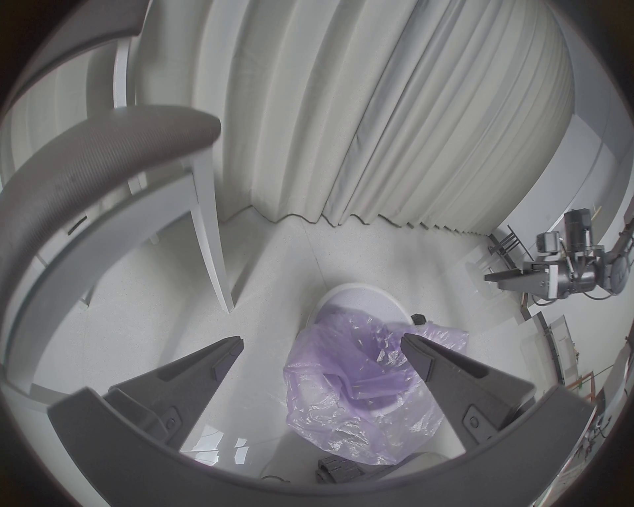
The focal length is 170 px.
Query: distance from camera to the surface at 236,388, in centimeters? Number only.
Result: 31.9
Query: Along the viewing direction, how far away is the surface at 451,178, in centimeters? Number only.
Result: 77.2
Query: Let me check the distance from the surface at 373,301 to the surface at 236,388. Answer in centimeters. Number only.
Result: 37.8
